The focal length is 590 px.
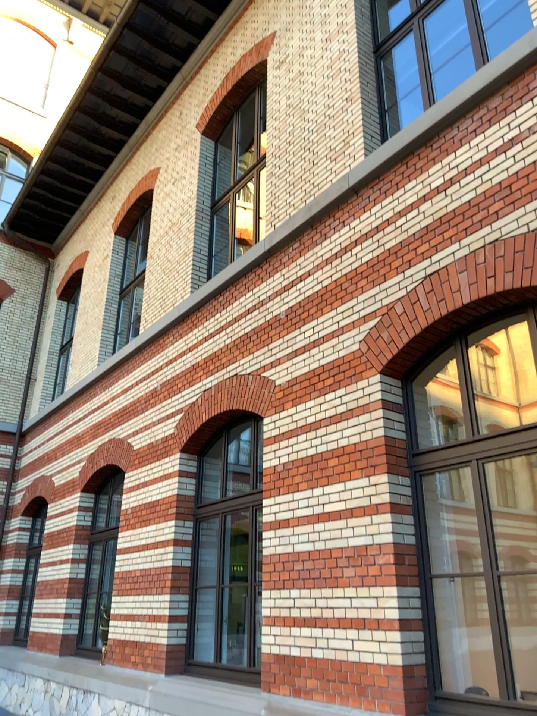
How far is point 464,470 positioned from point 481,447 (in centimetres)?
22

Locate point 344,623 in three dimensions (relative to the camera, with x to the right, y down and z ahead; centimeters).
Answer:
(56, 199, 433)

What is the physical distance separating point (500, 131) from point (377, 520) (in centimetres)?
297

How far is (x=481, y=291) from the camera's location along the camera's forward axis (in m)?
4.14

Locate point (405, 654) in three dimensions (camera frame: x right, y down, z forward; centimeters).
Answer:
(93, 204, 398)

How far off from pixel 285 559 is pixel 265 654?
78 centimetres

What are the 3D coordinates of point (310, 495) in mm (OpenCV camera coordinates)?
(354, 1188, 4875)

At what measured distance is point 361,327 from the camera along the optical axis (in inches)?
194

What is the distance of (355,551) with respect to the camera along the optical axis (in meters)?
4.42

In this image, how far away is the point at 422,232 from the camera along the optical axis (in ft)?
15.4

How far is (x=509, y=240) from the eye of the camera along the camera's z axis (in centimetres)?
400

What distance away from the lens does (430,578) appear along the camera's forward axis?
412cm

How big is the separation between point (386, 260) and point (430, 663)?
2986mm

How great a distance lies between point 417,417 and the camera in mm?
4633

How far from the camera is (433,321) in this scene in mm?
4383

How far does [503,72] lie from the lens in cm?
434
